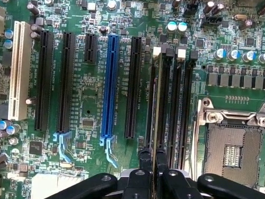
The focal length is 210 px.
The camera sees the empty processor socket @ column 233, row 151 at a depth of 19.0 centimetres.
The Euclidean distance from the spot at column 169, row 96 to the spot at column 18, row 69 measures 13.5 centimetres.
From the viewpoint of this photo, the spot at column 35, row 35 is 18.2 centimetres away.
The distance from the camera to the spot at column 141, row 3 is 19.1 centimetres.
As the crow flies, the spot at column 213, row 94 to the empty processor socket @ column 233, row 151 is 5.5 centimetres.
